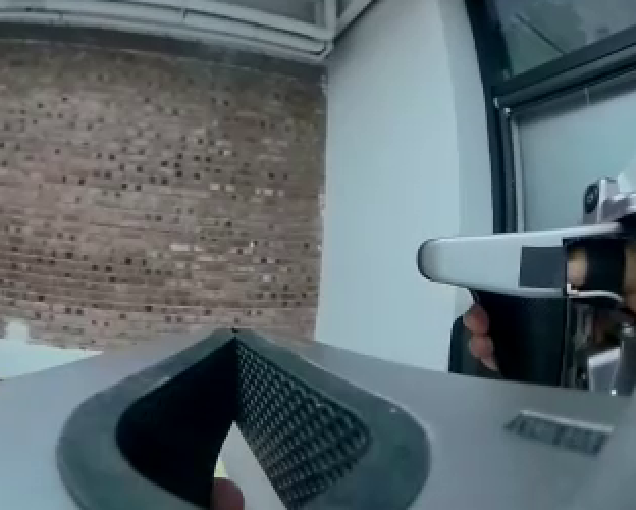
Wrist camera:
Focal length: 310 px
**Question:** camera distance: point 66,307 less than point 284,166?
**Answer:** Yes

**Question:** Which has the larger distance to the camera, point 231,162 or point 400,192?
**Answer:** Point 231,162

**Question:** Which is further into the scene, point 5,176 or point 266,62?
**Answer:** Point 266,62

